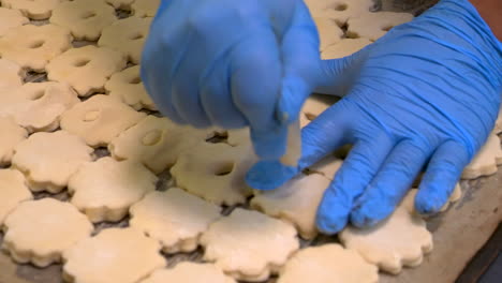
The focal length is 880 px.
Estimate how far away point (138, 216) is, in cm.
49.1
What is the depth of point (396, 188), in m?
0.484
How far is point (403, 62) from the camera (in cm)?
54.3
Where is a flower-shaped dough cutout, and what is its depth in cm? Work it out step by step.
Pixel: (156, 143)
Edges: (108, 149), (210, 132)
Size in the image = √((210 - 108)² + (149 - 132)²) = 103 px
True size ≈ 6.3 cm
Depth = focal length × true size / size in the image = 880 × 6.3 / 103 = 53.8 cm
